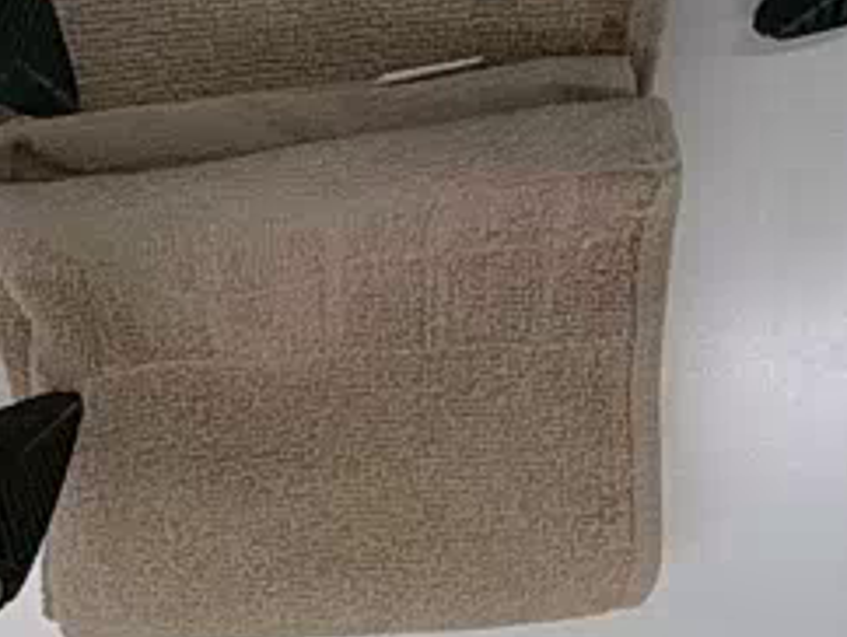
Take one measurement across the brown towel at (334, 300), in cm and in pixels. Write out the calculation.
Real span ≈ 15.5 cm
Opposite edges: (310, 91), (374, 630)
Apparent span = √((374 − 310)² + (630 − 91)²) = 543 px
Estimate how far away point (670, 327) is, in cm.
25.3
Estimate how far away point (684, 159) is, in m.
0.23
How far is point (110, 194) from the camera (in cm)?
19.2
